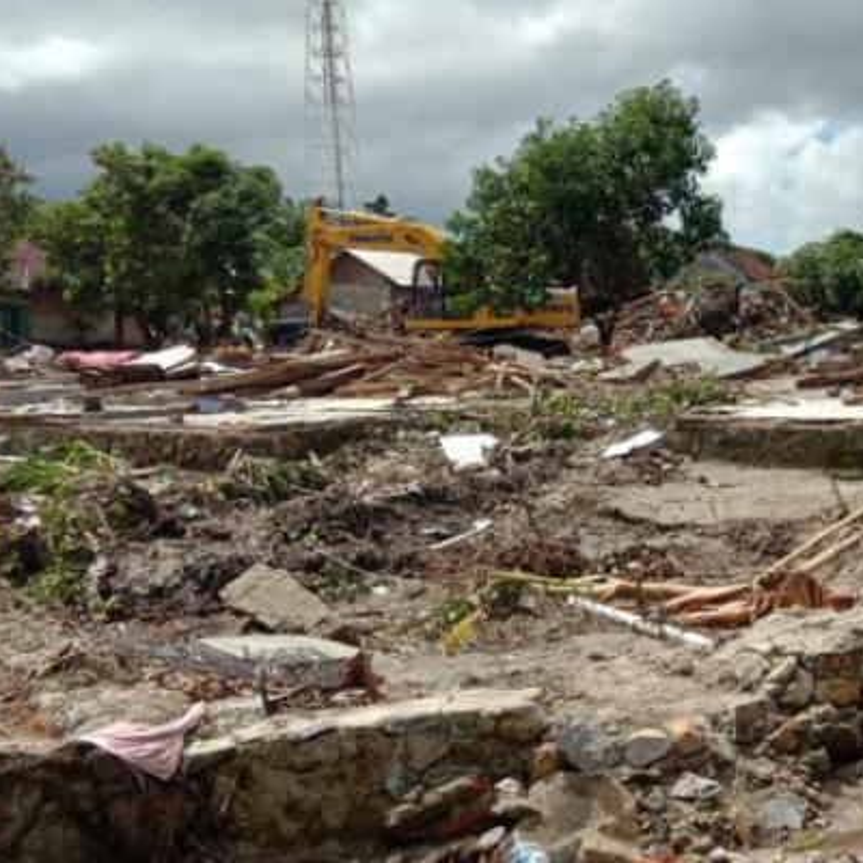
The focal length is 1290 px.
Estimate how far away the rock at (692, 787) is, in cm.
457.4
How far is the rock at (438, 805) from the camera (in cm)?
448.0
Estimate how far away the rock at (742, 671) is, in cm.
517.6
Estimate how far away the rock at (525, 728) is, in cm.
468.0
